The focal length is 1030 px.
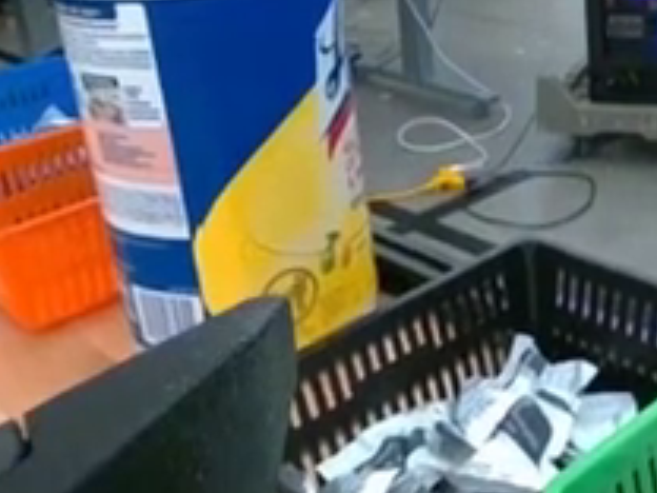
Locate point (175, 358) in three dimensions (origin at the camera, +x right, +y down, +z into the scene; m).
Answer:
(-0.012, 0.009, 0.091)

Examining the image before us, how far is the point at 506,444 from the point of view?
31.8cm

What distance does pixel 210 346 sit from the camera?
93 mm

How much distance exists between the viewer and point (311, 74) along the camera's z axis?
389 millimetres

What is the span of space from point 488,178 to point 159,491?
2680mm

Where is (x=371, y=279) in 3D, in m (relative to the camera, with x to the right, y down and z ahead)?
(0.020, 0.014, 0.450)

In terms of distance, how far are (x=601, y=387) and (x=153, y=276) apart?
17.9cm

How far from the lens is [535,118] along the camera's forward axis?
9.930 feet

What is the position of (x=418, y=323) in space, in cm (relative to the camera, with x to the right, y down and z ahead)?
(3.3, 2.7, 36.8)

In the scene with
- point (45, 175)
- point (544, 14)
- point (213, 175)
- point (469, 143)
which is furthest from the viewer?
point (544, 14)

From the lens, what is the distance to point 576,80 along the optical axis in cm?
269.1

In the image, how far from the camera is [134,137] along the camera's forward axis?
1.300 feet

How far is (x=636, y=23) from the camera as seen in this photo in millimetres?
2488

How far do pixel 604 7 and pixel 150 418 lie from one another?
261.6 centimetres

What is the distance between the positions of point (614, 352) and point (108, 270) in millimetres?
239

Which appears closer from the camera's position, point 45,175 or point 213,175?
point 213,175

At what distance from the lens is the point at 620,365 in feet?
1.206

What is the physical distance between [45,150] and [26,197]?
2.6cm

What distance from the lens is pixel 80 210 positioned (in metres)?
0.475

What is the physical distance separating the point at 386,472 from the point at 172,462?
0.247 metres

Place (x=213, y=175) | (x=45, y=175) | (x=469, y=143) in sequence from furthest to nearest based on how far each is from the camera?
(x=469, y=143) > (x=45, y=175) > (x=213, y=175)
